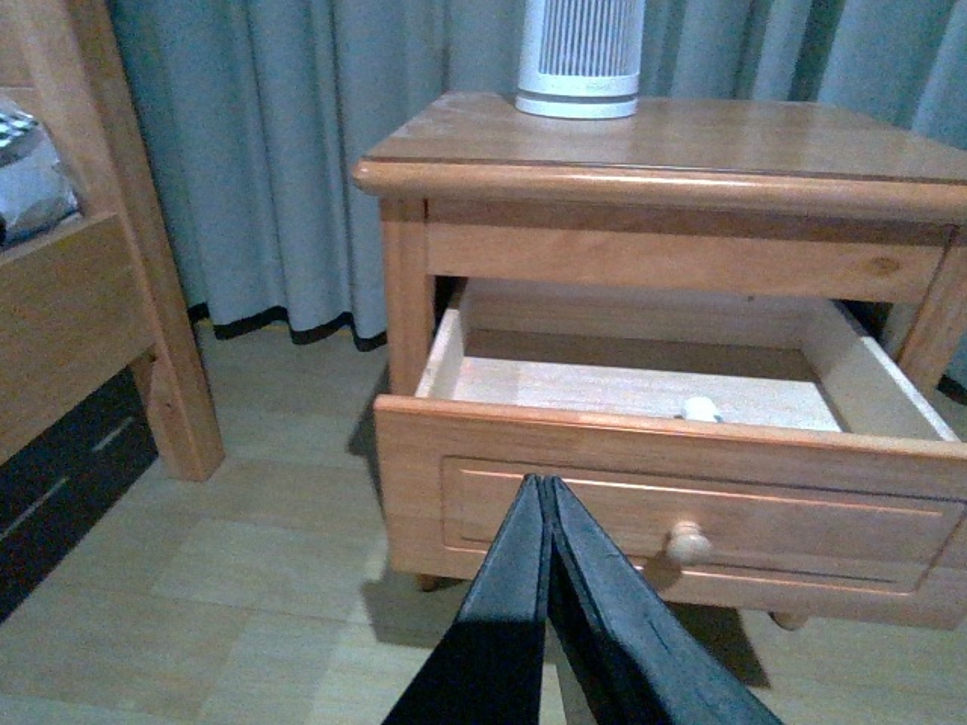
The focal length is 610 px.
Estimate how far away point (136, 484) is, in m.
0.869
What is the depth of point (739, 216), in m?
0.432
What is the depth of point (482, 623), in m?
0.067
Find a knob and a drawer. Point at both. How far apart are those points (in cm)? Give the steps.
Knob: at (689, 550), depth ≈ 35.8 cm
Drawer: at (824, 491), depth ≈ 34.1 cm
Difference across the image ≈ 8.1 cm
Depth difference = 35.8 − 34.1 = 1.7 cm
Total distance = √(difference across the image² + depth difference²) = √(8.1² + 1.7²) = 8.3 cm
